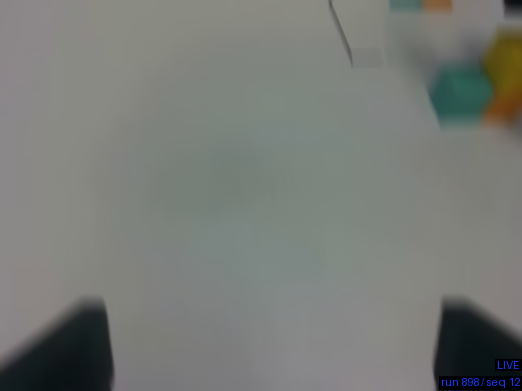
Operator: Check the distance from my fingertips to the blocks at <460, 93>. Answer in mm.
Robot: approx 409 millimetres
